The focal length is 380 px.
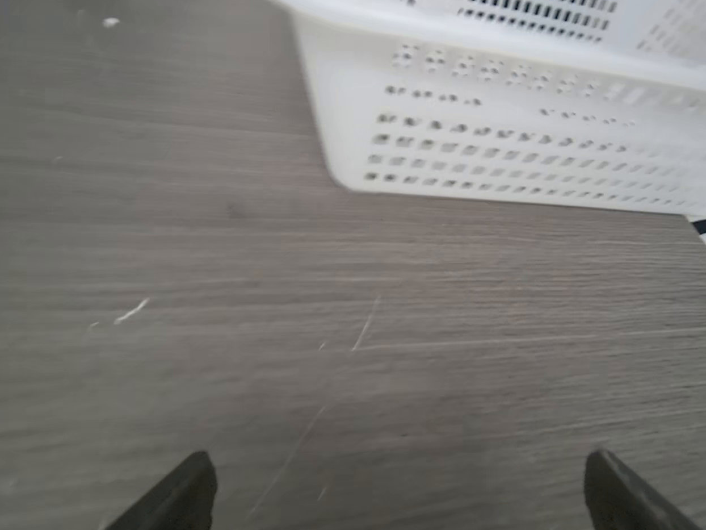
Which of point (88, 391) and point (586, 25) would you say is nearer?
point (88, 391)

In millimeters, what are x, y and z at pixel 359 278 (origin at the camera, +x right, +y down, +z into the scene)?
(4, 6, 181)

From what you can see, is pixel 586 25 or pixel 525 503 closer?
pixel 525 503

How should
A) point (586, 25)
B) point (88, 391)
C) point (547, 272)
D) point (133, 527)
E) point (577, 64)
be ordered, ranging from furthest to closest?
point (586, 25) > point (547, 272) > point (88, 391) > point (577, 64) > point (133, 527)

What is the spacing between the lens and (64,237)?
0.594ft

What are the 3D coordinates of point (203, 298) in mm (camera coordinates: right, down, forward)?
(-60, 13, 170)

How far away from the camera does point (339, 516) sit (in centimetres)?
13.1

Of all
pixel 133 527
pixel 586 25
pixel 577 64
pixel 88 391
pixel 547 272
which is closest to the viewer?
pixel 133 527

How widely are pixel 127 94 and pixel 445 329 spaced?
21.7cm

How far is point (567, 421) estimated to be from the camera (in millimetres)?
152

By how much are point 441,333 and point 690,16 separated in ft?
1.14

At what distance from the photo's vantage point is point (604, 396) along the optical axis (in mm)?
160

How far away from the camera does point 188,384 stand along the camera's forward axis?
151 mm

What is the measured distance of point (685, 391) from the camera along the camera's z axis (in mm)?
165

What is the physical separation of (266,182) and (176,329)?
0.08 m

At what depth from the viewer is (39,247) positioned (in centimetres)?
17.7

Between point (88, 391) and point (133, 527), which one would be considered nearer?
point (133, 527)

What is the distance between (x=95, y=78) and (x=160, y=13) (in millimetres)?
87

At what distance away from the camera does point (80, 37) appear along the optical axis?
0.863 ft

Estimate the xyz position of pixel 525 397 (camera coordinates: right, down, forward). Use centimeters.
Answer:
(7.4, 5.3, 15.6)

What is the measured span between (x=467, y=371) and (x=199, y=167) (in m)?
0.16

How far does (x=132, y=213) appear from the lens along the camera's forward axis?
19.1cm

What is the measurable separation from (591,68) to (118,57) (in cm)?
26.9
